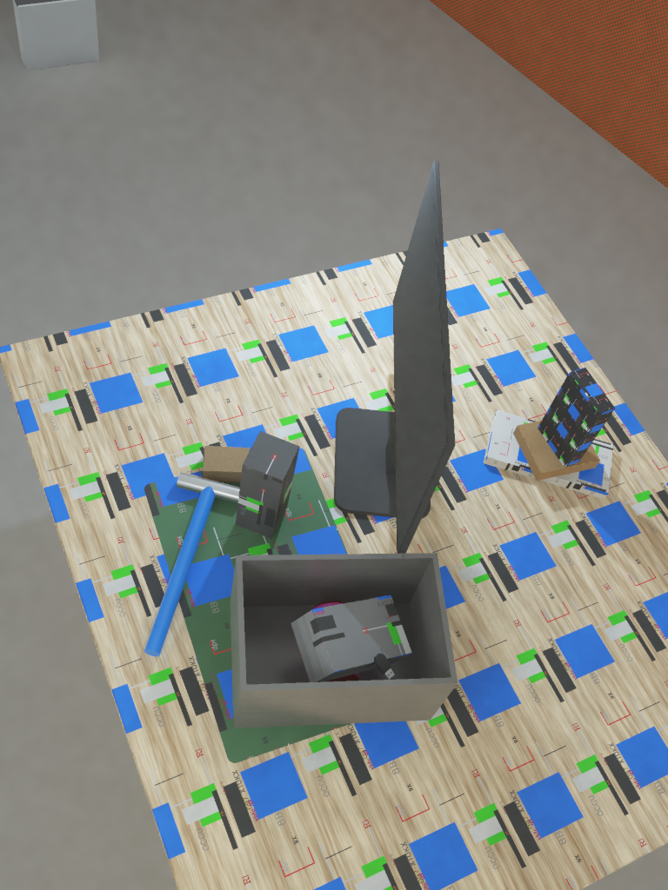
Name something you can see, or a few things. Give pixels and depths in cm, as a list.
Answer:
- box (266, 484): 144.3 cm

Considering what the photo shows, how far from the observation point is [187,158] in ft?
11.010

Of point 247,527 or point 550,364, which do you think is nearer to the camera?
point 247,527

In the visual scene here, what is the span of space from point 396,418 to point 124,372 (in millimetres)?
517

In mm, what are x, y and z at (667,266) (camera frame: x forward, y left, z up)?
(3409, -1206, 646)

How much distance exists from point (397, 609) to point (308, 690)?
30.0cm

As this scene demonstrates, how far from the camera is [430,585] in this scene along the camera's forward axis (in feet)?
4.657

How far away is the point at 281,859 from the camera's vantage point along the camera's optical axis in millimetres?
1307

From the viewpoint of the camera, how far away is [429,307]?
4.499 feet

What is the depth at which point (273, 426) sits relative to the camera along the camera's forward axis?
1701 millimetres

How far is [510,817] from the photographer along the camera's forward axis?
138.3 centimetres

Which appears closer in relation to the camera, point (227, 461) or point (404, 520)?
point (404, 520)

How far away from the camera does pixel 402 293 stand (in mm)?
1622

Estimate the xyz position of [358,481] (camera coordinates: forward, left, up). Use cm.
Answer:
(165.2, -4.3, -6.3)

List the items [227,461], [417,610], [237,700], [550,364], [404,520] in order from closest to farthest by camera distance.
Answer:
[237,700] → [404,520] → [417,610] → [227,461] → [550,364]

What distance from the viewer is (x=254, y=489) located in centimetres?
146.8

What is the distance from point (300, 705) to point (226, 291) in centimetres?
194.0

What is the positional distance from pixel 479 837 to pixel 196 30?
132.47 inches
